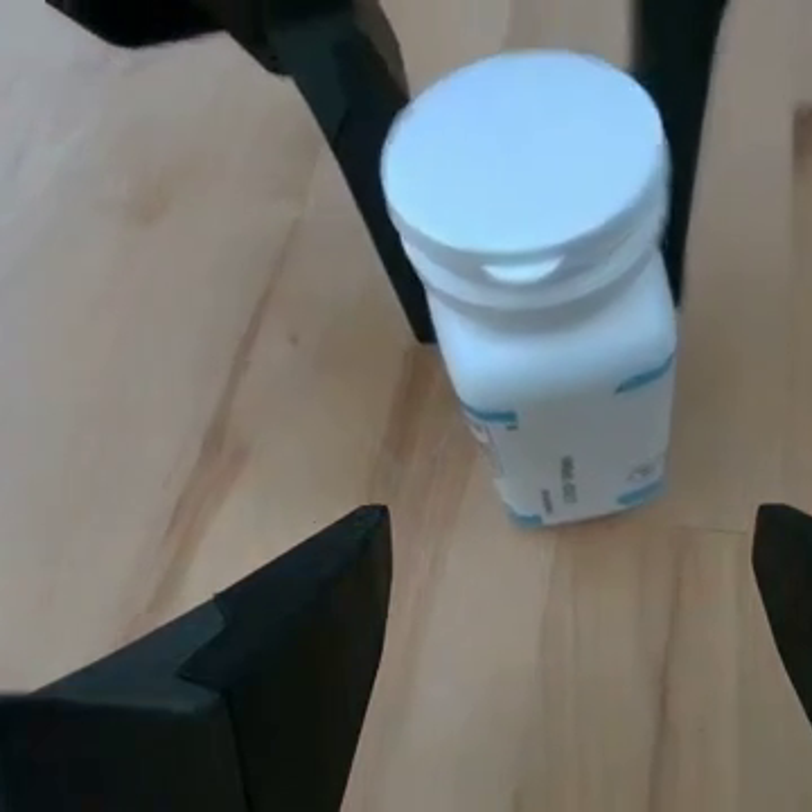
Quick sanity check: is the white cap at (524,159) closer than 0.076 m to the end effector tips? yes
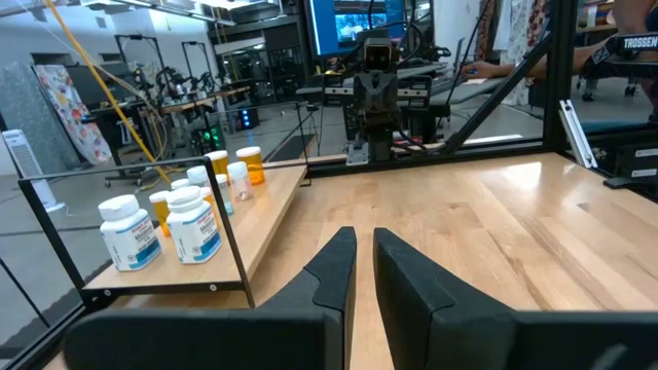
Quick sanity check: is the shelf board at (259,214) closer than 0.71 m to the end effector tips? yes
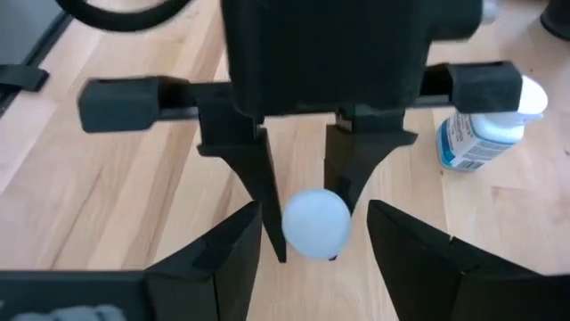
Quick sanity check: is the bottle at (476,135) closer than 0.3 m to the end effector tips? yes
